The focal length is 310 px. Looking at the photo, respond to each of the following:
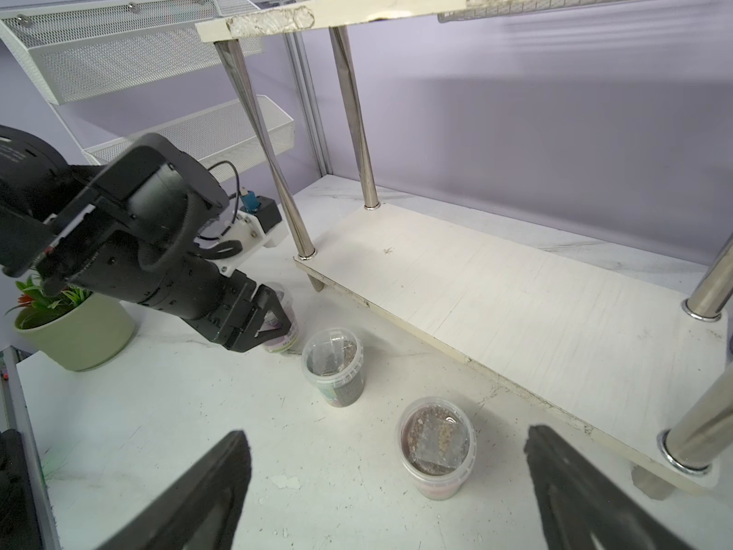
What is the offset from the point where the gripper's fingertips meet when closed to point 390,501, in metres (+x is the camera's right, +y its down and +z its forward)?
(0.016, 0.149, 0.197)

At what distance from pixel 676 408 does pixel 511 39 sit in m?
0.497

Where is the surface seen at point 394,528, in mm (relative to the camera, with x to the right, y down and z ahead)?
(26, 210, 278)

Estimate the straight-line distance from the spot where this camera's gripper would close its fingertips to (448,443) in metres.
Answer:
0.198

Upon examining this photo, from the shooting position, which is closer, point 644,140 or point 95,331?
point 644,140

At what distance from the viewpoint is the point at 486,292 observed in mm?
370

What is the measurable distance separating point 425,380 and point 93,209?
0.342 m

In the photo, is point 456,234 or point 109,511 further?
point 456,234

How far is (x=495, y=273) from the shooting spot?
1.285 ft

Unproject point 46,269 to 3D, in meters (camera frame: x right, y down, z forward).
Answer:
(-0.229, -0.004, 0.237)

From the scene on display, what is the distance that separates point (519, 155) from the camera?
0.542 m

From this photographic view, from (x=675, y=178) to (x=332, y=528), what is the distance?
0.603 m

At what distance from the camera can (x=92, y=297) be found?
1.520ft

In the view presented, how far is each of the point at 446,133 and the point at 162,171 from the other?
540 millimetres

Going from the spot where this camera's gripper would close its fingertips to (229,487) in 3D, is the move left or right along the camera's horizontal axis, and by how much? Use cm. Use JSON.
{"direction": "left", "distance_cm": 4.5}

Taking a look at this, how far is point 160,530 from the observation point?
0.068m

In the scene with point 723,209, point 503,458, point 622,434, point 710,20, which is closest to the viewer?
point 622,434

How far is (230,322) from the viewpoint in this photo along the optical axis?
1.025ft

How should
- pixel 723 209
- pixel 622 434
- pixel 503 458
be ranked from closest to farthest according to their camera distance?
pixel 622 434 → pixel 503 458 → pixel 723 209

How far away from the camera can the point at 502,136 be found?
0.545 metres

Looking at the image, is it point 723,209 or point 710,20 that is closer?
point 710,20

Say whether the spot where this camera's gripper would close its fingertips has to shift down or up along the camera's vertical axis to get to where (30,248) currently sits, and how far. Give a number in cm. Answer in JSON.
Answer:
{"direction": "up", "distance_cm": 6.4}

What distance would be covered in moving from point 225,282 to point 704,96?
60.9cm

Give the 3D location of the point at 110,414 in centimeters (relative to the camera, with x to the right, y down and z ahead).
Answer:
(-33.3, 16.9, 43.0)

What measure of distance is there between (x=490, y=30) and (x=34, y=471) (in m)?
0.827

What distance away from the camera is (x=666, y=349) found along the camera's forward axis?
27.7 cm

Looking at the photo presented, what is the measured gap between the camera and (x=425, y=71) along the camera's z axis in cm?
57.8
